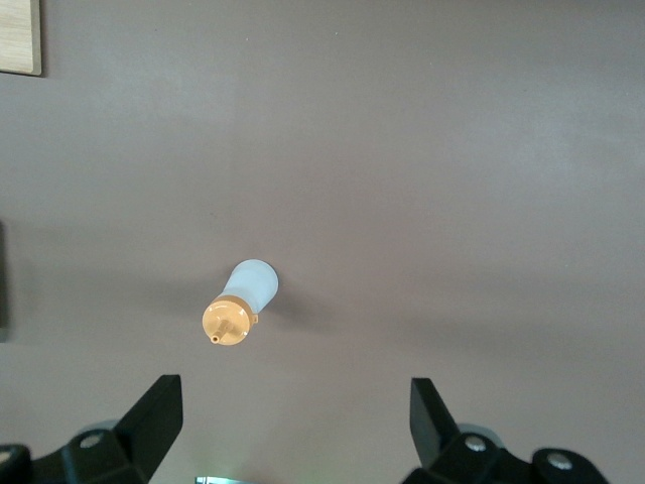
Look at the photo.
**Roughly how far is the spot at pixel [98, 279] from the spot at pixel [202, 287] in the actual scene? [cm] Round it. Number only.**
16

**distance camera the spot at pixel [379, 344]
[cm] Round it. Number only.**
60

**Estimate the distance from the camera to the spot at pixel [99, 119]. [cm] Round it. Number only.**
54

**What distance is there between the spot at pixel [267, 278] and the spot at pixel [99, 119]? [cm] Round it. Number only.**
33

**Okay, the spot at pixel [341, 22] versus the spot at pixel [282, 290]: which one's closer to the camera?**
spot at pixel [341, 22]

**Tell me the distance between the camera and the spot at pixel [98, 279]. [cm] Round it. Number only.**
59

